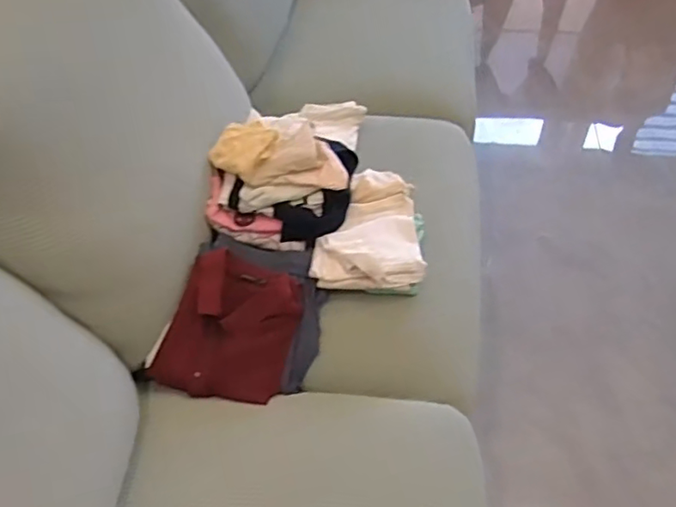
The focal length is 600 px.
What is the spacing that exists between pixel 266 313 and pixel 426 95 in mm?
1081

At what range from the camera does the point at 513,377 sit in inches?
61.27

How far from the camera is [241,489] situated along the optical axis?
2.898 ft

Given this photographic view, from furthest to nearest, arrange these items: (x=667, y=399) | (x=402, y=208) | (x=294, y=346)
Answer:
(x=667, y=399) > (x=402, y=208) > (x=294, y=346)

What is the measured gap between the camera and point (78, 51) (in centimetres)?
117.8

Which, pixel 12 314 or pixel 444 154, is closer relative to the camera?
pixel 12 314

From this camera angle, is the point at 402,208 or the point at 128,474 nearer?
the point at 128,474

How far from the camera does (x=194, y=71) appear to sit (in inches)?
51.46

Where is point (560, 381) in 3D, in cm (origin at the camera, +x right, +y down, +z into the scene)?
(58.1, 33.5, 156.5)

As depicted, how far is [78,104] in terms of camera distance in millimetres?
1198

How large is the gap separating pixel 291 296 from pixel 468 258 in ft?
1.36

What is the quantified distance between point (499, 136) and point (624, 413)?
1128 mm

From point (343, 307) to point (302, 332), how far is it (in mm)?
100

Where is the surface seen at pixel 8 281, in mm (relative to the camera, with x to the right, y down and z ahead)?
(-469, 40, 858)

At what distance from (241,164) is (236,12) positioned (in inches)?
24.64

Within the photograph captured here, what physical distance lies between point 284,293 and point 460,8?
48.05 inches

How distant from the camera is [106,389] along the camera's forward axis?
0.92 meters

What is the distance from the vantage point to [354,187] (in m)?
1.19

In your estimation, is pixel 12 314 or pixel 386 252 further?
pixel 386 252

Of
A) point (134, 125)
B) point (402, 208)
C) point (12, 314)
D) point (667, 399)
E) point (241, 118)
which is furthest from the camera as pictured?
point (667, 399)

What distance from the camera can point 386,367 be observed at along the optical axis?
109.6 cm

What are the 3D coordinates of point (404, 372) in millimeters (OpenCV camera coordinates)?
(121, 218, 1100)

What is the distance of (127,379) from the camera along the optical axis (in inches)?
37.91
